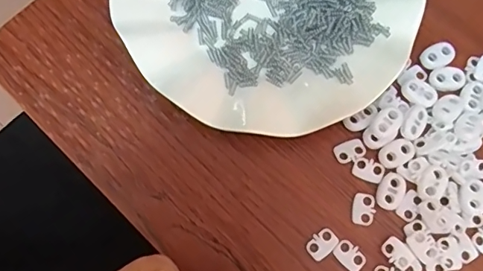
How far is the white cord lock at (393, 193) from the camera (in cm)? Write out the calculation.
Edge pixels: (399, 174), (382, 208)
Physical span ~ 2.2 cm
Span in the image = sqrt((399 - 382)**2 + (208 - 174)**2) = 38 px
Focal length ~ 450 px
Distance from the camera = focal length * physical span / span in the image = 450 * 2.2 / 38 = 26.1 cm
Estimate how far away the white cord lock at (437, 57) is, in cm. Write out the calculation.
Edge pixels: (420, 63), (454, 48)
Physical span ~ 2.4 cm
Span in the image = sqrt((454 - 420)**2 + (63 - 48)**2) = 37 px
Distance from the camera = focal length * physical span / span in the image = 450 * 2.4 / 37 = 29.2 cm
